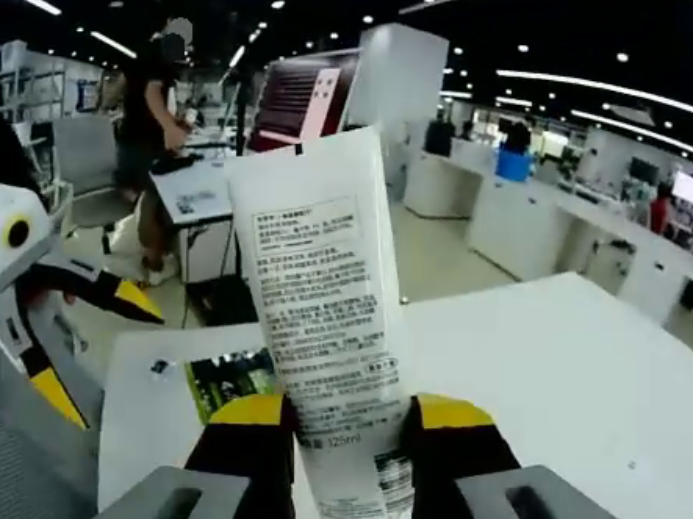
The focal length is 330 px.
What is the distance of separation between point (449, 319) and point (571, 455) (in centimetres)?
33.2

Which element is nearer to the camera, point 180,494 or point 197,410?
point 180,494

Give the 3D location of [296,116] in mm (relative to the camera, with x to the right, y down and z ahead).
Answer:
(-96, -273, 586)

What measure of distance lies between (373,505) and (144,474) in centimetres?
27.9

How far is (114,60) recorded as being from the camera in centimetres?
364.2

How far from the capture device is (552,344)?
0.521 metres

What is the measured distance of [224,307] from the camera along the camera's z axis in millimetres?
1638

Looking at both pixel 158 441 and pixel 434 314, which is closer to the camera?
pixel 158 441

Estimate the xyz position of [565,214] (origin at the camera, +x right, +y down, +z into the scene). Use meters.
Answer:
(1.805, -0.357, 2.284)

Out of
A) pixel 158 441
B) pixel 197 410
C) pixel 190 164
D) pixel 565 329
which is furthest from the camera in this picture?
pixel 190 164

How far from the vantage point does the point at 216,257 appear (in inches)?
72.63

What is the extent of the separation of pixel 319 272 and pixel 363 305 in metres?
0.017

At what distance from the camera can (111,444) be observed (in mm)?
246

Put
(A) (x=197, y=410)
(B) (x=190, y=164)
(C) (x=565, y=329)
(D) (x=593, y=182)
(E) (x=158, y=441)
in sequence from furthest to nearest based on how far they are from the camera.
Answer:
(D) (x=593, y=182)
(B) (x=190, y=164)
(C) (x=565, y=329)
(A) (x=197, y=410)
(E) (x=158, y=441)

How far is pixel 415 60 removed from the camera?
414.0 centimetres

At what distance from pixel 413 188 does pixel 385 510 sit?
3.929 meters

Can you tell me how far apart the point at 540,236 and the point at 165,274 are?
2.731 m

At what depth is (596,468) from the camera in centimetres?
26.6

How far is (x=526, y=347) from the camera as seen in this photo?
511mm

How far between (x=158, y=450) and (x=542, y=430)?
45.9 cm

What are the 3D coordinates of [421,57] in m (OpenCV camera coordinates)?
(1.101, -2.985, 4.138)

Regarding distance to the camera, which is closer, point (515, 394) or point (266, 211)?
point (266, 211)

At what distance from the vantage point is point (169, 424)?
29.7 centimetres
